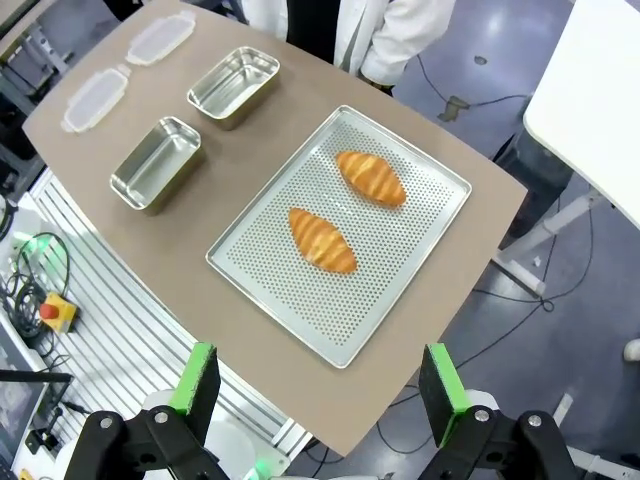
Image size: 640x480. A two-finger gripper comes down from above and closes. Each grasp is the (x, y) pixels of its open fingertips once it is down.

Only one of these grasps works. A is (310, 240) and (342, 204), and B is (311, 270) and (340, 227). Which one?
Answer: B

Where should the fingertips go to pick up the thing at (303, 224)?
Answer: [[306, 268], [338, 226]]

